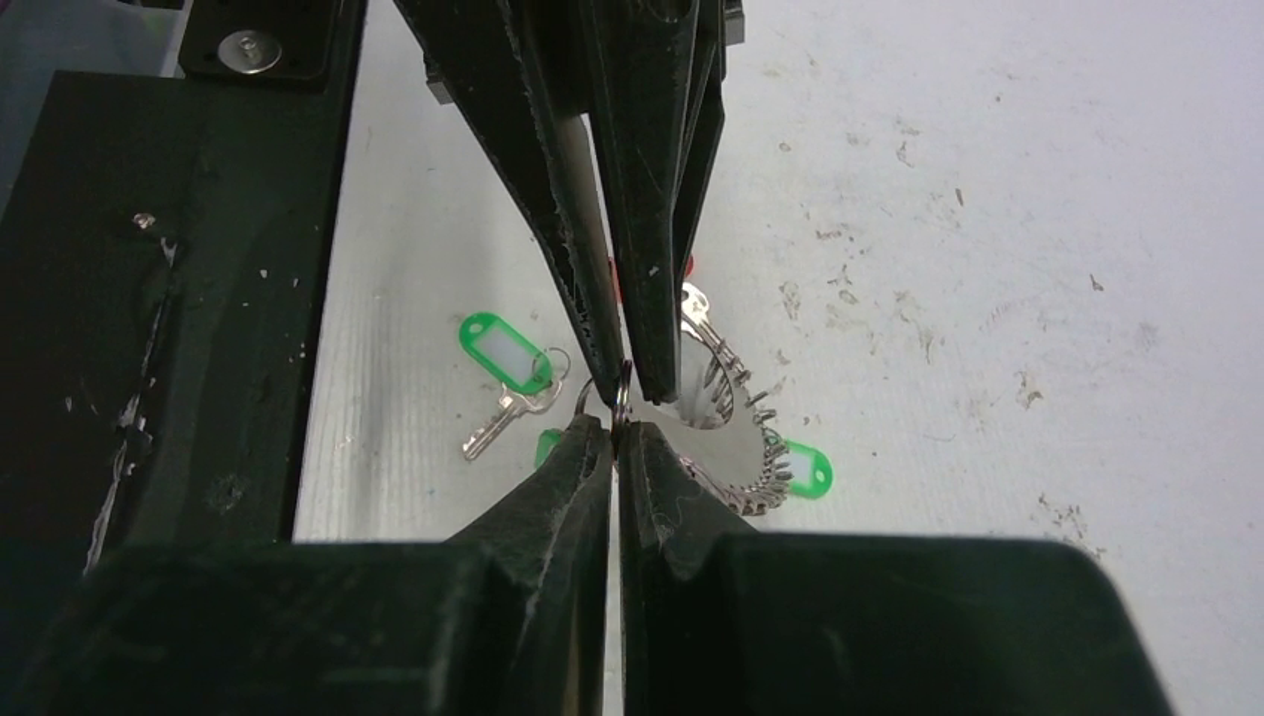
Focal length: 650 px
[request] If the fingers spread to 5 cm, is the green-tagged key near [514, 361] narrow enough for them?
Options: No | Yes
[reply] Yes
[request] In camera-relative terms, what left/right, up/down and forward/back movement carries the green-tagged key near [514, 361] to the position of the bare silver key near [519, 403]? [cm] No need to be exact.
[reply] right: 0 cm / down: 2 cm / back: 1 cm
